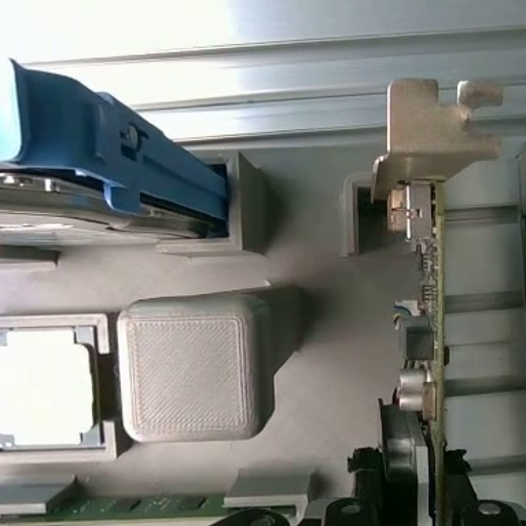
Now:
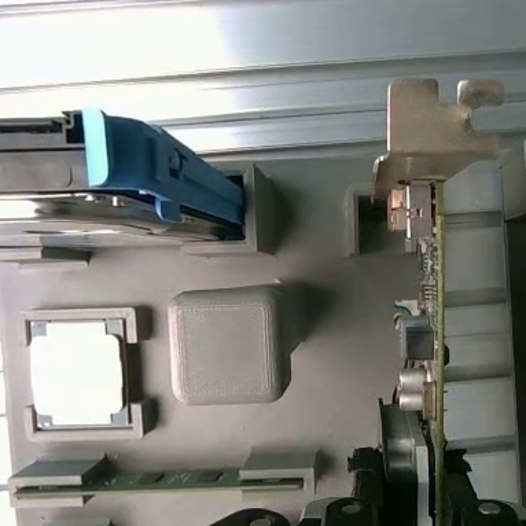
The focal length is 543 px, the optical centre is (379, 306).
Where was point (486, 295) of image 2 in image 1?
[499, 300]
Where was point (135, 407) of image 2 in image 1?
[107, 425]
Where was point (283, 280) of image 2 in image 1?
[274, 283]
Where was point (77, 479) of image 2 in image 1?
[41, 508]
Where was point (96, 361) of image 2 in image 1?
[64, 374]
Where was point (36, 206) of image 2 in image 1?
out of view
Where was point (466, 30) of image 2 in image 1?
[478, 4]
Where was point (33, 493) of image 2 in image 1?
out of view
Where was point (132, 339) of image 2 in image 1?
[104, 349]
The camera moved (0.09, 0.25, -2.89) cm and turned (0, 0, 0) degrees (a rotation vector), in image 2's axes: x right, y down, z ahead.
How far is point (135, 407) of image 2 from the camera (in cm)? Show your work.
In image 1: (107, 425)
Lens distortion: small
With the camera's turn undone = (107, 425) rotated by (0, 0, 0) degrees = (107, 425)
Shift in x = 107 − 135 = -28 px
Pixels from centre = 107 − 379 = -272 px
Depth = (focal length × move right − pixels from centre × move ahead) / shift = (543 × 0.09 − (-272) × (-2.89)) / (-28) = (48.87 − 786.08) / (-28) = -737.21 / (-28) = 26.3 cm
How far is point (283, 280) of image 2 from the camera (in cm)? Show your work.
In image 1: (274, 283)
Lens distortion: small
With the camera's turn undone = (274, 283) rotated by (0, 0, 0) degrees = (274, 283)
Shift in x = 274 − 283 = -9 px, too small to triangulate
Estimated depth ≈ 27.5 cm
